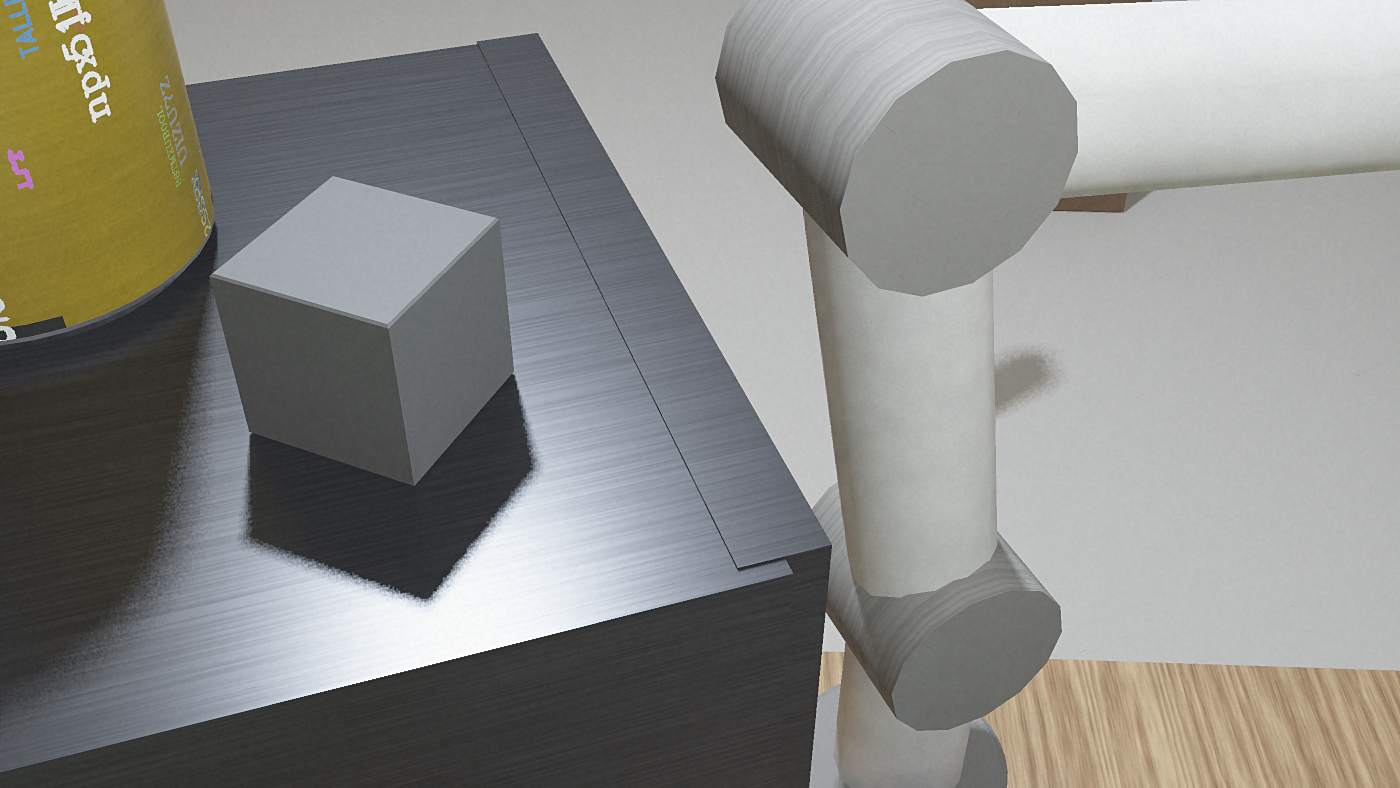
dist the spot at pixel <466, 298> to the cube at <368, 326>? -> roughly 2 cm
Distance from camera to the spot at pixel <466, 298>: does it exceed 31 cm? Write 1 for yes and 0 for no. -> 0
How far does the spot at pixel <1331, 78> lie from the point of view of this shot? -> roughly 49 cm
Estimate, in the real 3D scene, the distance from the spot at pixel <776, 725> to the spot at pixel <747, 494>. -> roughly 4 cm
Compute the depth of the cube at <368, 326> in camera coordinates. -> roughly 22 cm
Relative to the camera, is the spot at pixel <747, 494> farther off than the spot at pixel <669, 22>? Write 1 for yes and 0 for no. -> 0
